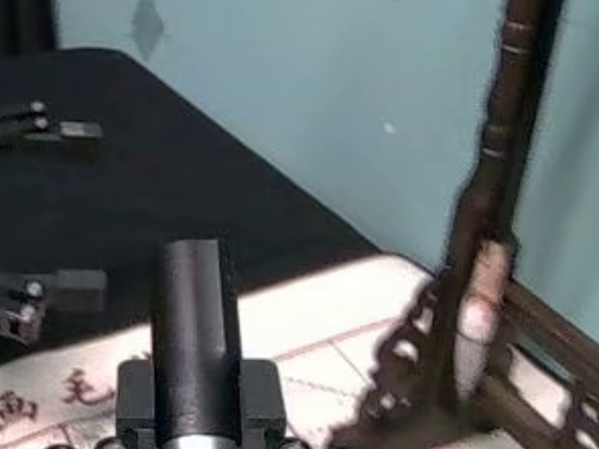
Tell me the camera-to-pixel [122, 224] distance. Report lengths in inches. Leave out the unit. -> 21.3
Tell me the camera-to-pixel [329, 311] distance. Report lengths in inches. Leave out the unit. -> 19.0
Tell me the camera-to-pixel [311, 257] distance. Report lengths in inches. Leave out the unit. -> 20.9
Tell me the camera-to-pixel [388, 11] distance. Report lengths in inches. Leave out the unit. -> 19.8
